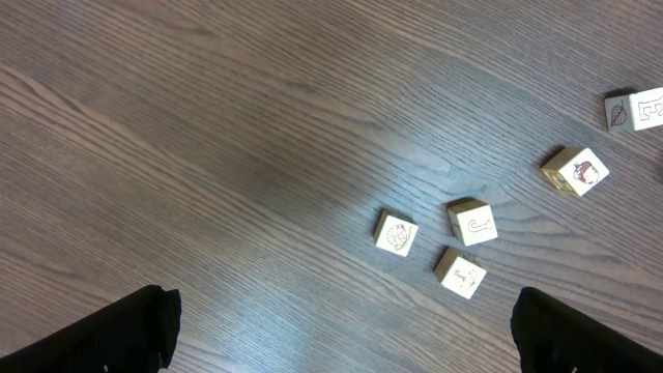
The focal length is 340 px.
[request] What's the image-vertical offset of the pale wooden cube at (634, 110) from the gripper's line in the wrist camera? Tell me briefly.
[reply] Estimate: 9 mm up.
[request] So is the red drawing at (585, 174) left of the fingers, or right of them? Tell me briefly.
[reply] For the red drawing at (585, 174), it's right.
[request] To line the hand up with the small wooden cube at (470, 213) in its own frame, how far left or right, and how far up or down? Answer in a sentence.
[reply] Move the gripper 118 mm to the right and 76 mm down.
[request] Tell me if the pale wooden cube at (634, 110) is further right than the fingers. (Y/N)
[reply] Y
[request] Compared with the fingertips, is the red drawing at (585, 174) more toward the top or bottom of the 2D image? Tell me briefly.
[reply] The red drawing at (585, 174) is nearer the top of the 2D image than the fingertips.
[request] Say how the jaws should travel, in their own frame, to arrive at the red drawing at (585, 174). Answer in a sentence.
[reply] It's 212 mm to the right, 41 mm down and 186 mm forward in the gripper's frame.
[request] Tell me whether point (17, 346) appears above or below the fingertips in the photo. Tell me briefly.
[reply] Point (17, 346) appears below the fingertips in the photo.
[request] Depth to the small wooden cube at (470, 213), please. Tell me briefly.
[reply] Around 289 mm.
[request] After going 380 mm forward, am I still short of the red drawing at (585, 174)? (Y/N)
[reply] N
